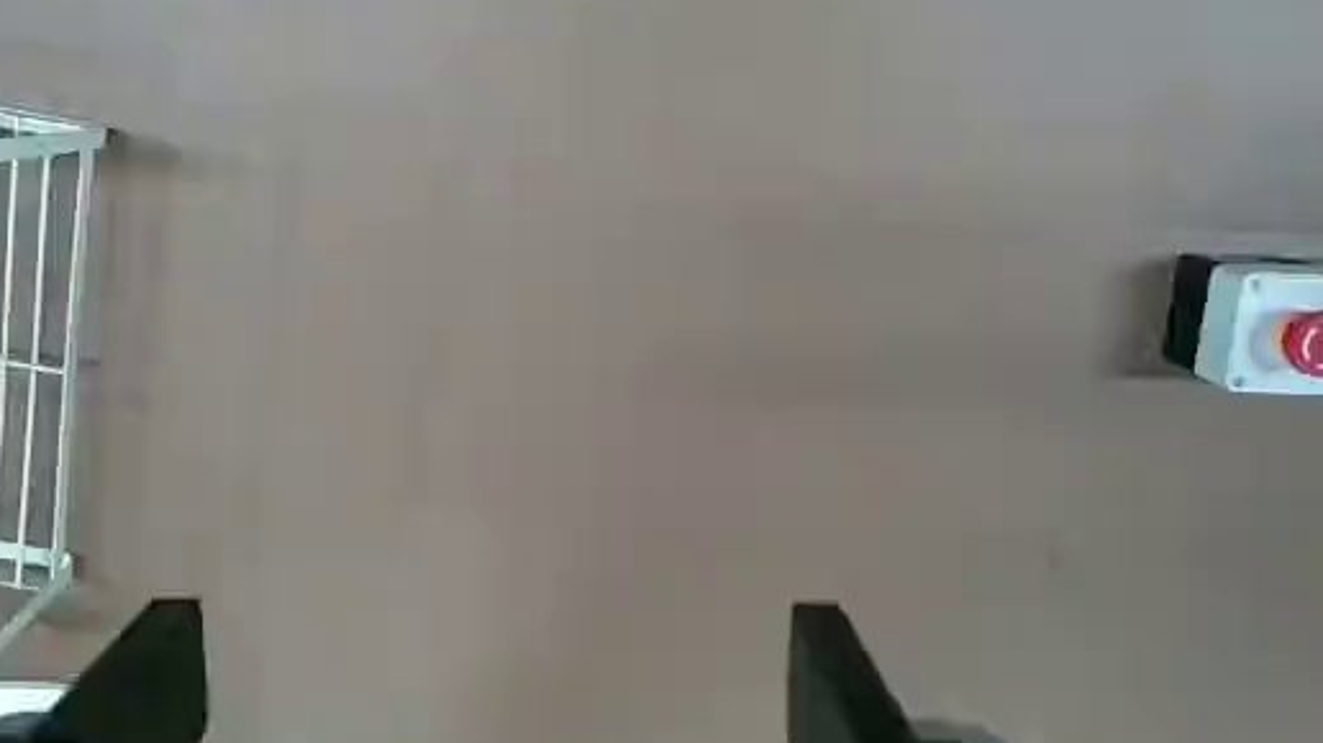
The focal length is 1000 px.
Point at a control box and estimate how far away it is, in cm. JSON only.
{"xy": [1270, 324], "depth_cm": 56.3}
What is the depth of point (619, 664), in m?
0.69
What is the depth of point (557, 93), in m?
0.61
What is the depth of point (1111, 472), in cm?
65.5
